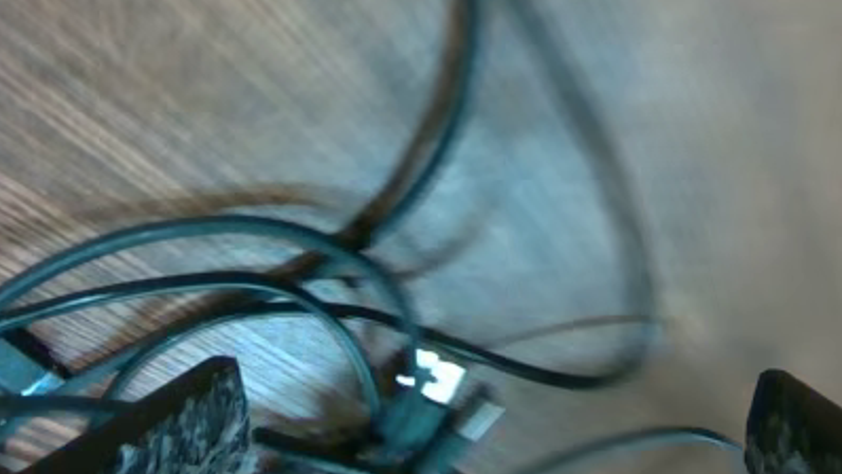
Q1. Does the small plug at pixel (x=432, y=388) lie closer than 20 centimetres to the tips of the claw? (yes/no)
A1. Yes

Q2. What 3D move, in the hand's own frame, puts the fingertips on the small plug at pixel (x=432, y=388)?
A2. Left: 2.0 centimetres, then down: 7.1 centimetres, then forward: 7.4 centimetres

